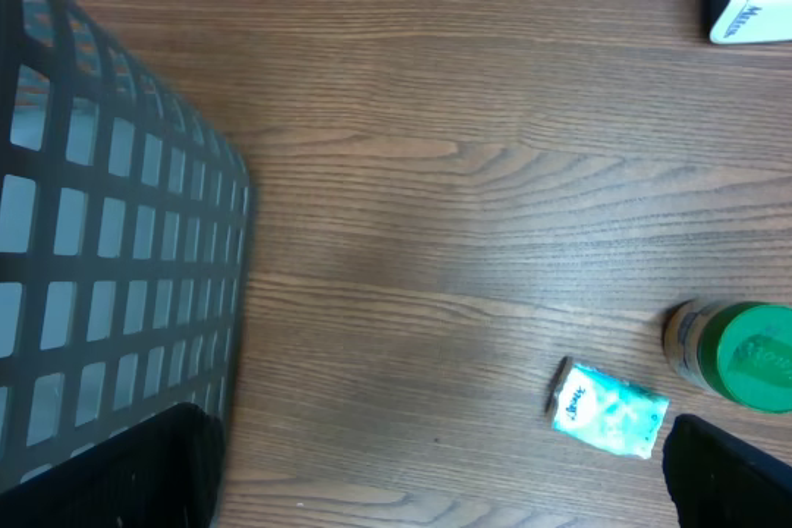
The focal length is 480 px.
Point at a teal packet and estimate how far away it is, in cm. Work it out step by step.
Pixel: (605, 411)
Opposite edges: (554, 390), (658, 433)
Size in the image = sqrt((658 - 554)^2 + (433 - 390)^2) = 113 px
Real size ≈ 7.8 cm
Distance from the camera = focal length * real size / size in the image = 480 * 7.8 / 113 = 33.1 cm
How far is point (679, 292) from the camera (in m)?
0.368
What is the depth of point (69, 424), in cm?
19.3
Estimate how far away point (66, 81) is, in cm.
17.2
